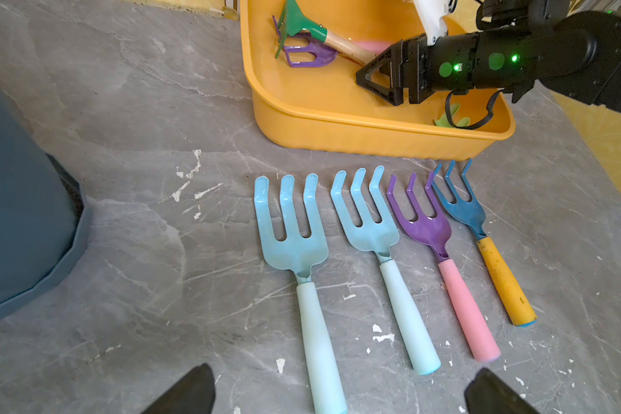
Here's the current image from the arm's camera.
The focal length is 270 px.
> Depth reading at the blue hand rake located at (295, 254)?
about 26 centimeters
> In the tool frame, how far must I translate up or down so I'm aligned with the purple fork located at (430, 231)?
6 centimeters down
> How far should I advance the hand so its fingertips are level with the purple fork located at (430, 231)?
about 23 centimeters
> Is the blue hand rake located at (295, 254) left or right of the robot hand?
left
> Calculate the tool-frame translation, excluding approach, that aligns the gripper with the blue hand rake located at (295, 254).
4 centimeters to the left, 5 centimeters down
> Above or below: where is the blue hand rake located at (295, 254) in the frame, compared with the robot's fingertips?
above
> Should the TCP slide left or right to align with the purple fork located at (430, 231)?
right
